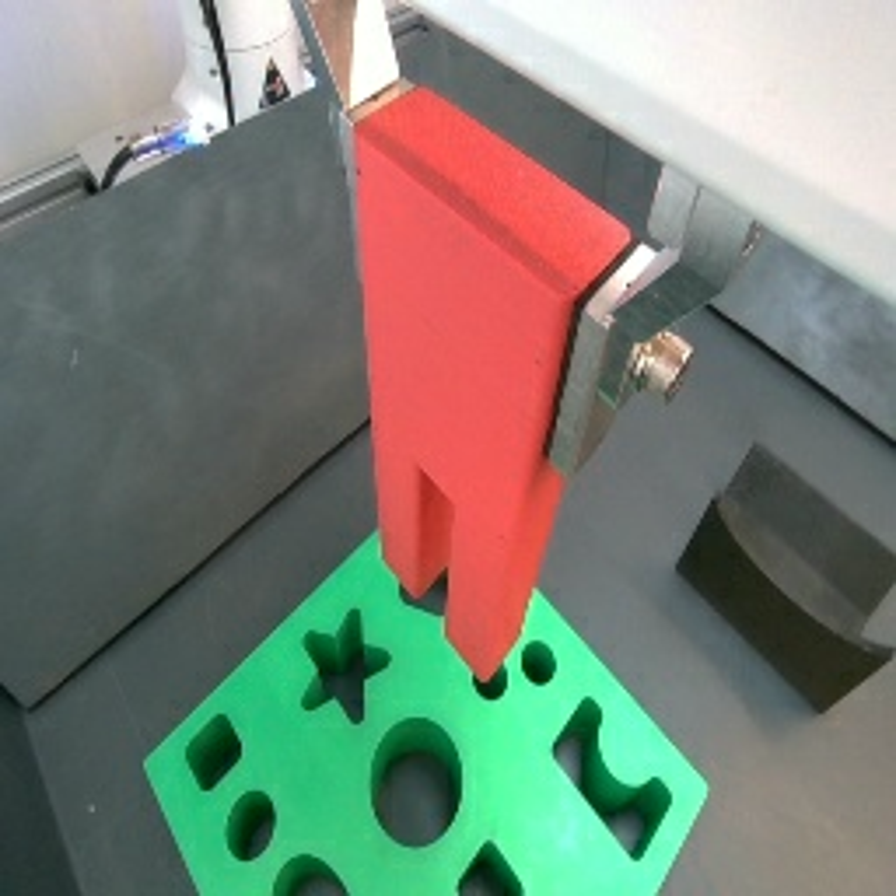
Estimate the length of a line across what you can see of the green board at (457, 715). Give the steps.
Actual span ≈ 27.3 cm
Edge pixels: (190, 715), (645, 715)
Span in the image = 645 − 190 = 455 px
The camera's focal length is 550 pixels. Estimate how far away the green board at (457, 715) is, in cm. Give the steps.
Distance from the camera = focal length × actual span ÷ span in the image = 550 × 27.3 ÷ 455 = 33.0 cm
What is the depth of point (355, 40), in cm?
13.4
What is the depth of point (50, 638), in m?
0.370
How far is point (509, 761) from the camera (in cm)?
31.6
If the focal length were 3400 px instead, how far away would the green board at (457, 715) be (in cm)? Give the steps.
Distance from the camera = focal length × actual span ÷ span in the image = 3400 × 27.3 ÷ 455 = 204.0 cm
